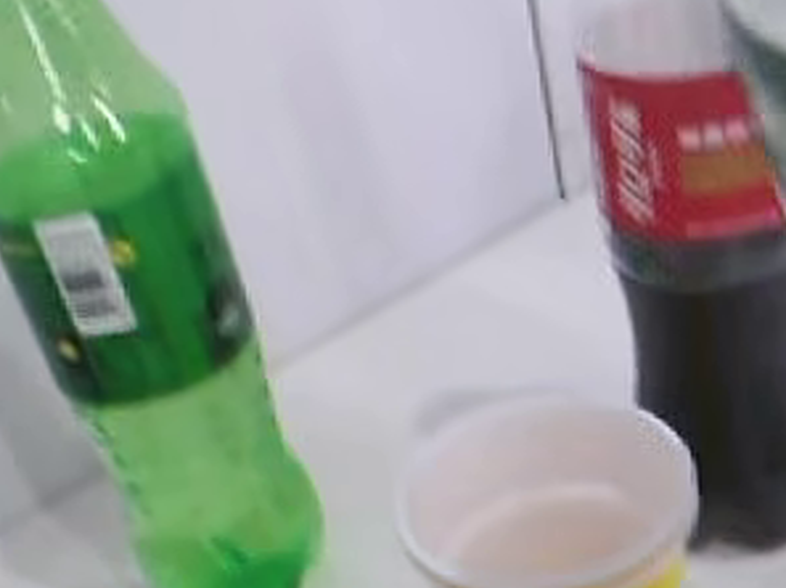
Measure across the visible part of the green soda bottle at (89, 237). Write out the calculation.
True span ≈ 5.8 cm
Opposite edges: (3, 267), (214, 196)
Apparent span = √((214 - 3)² + (267 - 196)²) = 223 px
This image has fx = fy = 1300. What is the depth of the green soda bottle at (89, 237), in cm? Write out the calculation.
Distance from the camera = focal length × true span / apparent span = 1300 × 5.8 / 223 = 33.8 cm
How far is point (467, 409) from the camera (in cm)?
49.1
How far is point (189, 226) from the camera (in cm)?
34.5
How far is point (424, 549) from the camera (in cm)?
30.6
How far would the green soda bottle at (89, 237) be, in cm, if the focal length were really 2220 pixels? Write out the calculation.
Distance from the camera = focal length × true span / apparent span = 2220 × 5.8 / 223 = 57.7 cm
